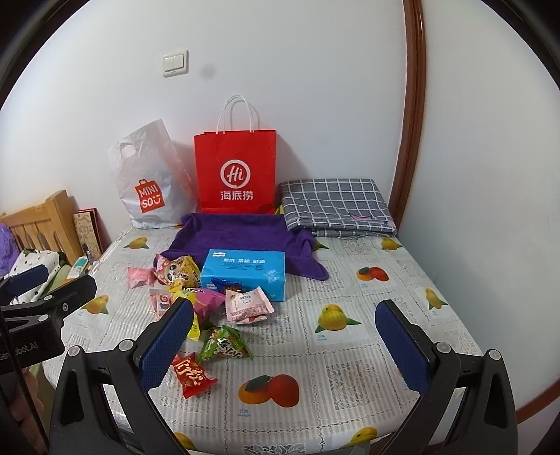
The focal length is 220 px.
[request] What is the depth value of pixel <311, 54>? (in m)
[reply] about 0.48 meters
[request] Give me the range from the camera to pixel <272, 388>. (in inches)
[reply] about 10 inches
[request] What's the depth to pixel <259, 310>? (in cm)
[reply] about 34 centimeters
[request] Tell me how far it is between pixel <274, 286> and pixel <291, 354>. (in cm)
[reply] about 12 centimeters
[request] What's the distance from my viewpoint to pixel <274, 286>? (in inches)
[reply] about 15 inches
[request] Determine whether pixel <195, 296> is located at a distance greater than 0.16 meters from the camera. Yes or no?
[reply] yes
